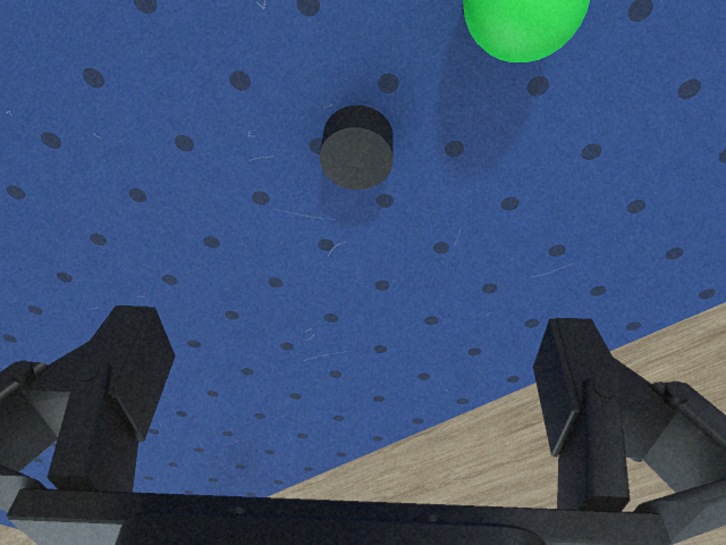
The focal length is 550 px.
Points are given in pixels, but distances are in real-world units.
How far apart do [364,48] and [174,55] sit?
7.0 centimetres

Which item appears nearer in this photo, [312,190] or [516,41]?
[516,41]

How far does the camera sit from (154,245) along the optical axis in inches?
10.75

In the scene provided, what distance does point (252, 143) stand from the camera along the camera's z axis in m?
0.228

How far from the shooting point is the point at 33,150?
0.771 feet

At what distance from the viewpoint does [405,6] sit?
0.186m

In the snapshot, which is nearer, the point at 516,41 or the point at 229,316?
the point at 516,41

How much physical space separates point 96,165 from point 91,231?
42 millimetres

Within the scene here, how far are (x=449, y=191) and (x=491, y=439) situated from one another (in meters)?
1.756

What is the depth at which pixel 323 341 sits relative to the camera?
1.064 feet

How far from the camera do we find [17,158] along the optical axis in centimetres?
23.8

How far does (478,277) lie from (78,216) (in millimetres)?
197

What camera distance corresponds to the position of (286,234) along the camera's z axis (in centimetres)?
26.4

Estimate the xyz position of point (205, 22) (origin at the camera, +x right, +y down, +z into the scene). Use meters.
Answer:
(-0.055, -0.088, 0.193)

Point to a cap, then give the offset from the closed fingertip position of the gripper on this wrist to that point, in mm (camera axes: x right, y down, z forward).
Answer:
(356, 148), offset (1, -64, 68)

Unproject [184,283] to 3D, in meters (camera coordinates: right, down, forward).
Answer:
(-0.095, 0.006, 0.292)

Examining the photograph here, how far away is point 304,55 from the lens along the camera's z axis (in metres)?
0.200
